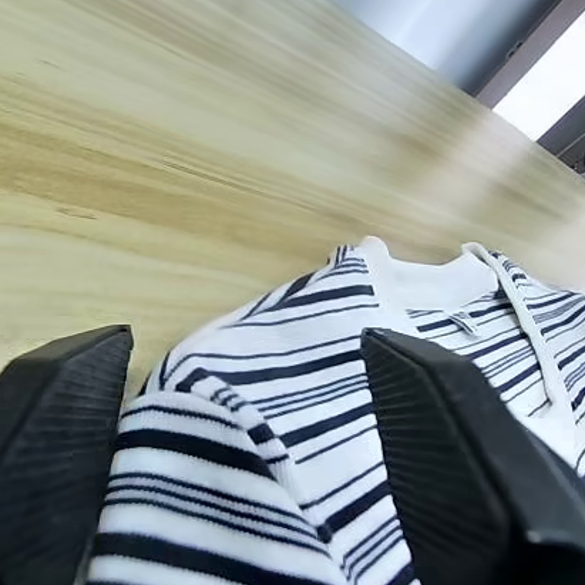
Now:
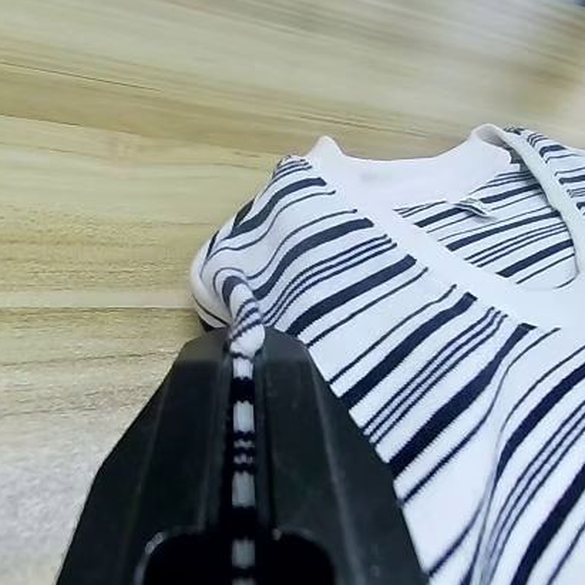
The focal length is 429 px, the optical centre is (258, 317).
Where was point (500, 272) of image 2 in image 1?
hidden
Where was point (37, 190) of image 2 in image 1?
out of view
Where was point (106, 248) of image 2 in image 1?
out of view
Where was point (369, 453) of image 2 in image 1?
on the gripper
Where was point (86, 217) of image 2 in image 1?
out of view
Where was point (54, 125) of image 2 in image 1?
out of view
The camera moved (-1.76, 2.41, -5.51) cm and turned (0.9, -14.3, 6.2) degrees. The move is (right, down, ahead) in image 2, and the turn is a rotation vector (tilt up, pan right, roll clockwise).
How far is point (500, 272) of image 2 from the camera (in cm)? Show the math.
Match in image 1: hidden, so can't triangulate
Depth by eye ≈ 14.8 cm
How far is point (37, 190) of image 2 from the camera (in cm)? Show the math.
Match in image 1: out of view, so can't triangulate
Depth by eye ≈ 13.1 cm
